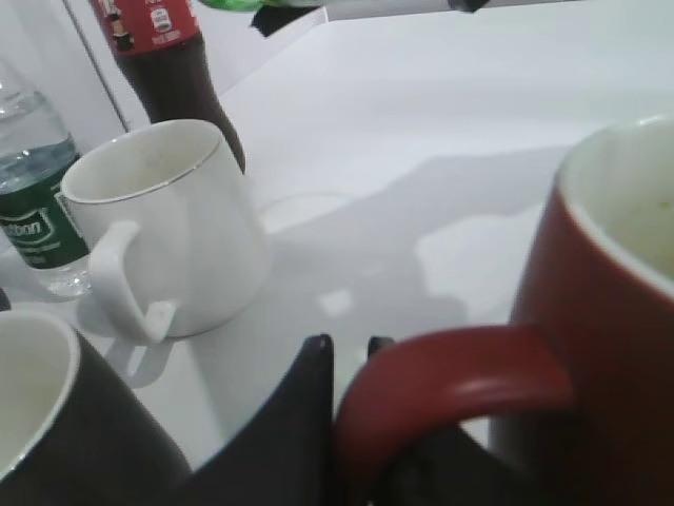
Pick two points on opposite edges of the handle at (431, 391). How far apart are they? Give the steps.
Real size ≈ 3.2 cm
Endpoints: (336, 425), (551, 350)
Size in pixels = √((551 − 336)² + (425 − 350)²) = 228 px
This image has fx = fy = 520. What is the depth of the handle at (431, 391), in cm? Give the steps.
Distance = focal length × real size / size in pixels = 520 × 3.2 / 228 = 7.3 cm
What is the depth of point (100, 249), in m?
0.221
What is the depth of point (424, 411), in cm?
6.6
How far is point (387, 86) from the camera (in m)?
0.500
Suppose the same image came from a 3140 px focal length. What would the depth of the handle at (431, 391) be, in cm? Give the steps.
Distance = focal length × real size / size in pixels = 3140 × 3.2 / 228 = 44.1 cm
